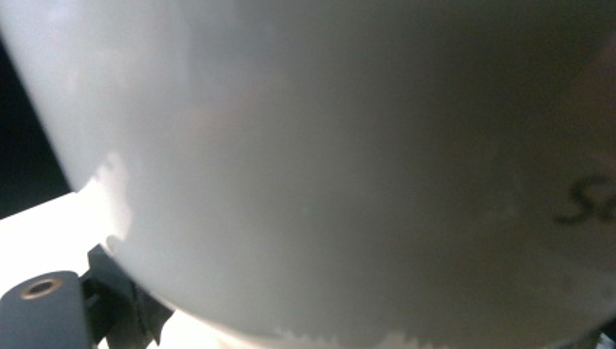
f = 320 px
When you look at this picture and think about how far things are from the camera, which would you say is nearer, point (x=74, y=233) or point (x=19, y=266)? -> point (x=19, y=266)
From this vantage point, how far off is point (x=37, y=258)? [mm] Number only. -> 278
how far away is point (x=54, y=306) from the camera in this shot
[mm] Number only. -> 60
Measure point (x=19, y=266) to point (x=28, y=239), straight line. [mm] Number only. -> 41
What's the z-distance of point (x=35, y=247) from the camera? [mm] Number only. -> 290
